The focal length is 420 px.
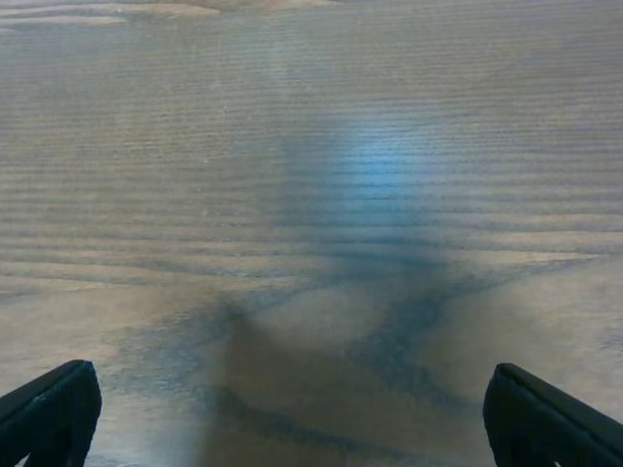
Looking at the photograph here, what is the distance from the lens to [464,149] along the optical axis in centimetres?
21.8

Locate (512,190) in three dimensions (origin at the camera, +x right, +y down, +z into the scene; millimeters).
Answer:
(96, -21, 207)

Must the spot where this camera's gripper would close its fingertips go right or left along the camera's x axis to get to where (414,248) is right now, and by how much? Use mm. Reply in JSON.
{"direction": "right", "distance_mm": 53}

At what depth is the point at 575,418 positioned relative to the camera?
0.227 feet

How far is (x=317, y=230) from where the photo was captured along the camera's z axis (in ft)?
0.657

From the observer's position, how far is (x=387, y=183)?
0.690 ft

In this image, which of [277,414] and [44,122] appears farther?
[44,122]

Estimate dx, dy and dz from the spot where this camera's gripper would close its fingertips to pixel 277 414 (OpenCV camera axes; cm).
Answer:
(-0.7, 3.8, 7.2)

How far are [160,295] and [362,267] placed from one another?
9.3 centimetres

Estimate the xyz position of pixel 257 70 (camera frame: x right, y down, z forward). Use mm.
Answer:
(-32, -95, 244)

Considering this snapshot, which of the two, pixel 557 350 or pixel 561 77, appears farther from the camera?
pixel 561 77

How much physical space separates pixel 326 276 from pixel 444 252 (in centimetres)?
5.5

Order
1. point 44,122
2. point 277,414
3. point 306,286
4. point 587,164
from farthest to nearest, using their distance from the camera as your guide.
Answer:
point 44,122 → point 587,164 → point 306,286 → point 277,414

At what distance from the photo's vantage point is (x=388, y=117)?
0.227 meters

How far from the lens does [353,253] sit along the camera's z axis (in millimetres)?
195

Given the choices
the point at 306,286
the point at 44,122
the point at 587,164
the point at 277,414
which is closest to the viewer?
the point at 277,414

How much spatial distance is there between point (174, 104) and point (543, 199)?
0.198 m

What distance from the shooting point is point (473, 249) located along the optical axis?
0.638 feet

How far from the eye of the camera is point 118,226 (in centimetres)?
20.3

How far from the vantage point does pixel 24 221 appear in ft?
0.674

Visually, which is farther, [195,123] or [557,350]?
[195,123]

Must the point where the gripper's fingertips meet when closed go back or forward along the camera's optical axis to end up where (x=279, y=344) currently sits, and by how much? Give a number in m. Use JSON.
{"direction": "forward", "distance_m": 0.084}

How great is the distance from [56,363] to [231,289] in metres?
0.082

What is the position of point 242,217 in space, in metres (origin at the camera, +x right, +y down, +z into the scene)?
(-0.034, -0.008, 0.204)

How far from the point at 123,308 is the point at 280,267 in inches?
2.89

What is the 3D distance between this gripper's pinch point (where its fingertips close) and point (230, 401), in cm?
8.6

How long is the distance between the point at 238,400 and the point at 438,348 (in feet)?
0.278
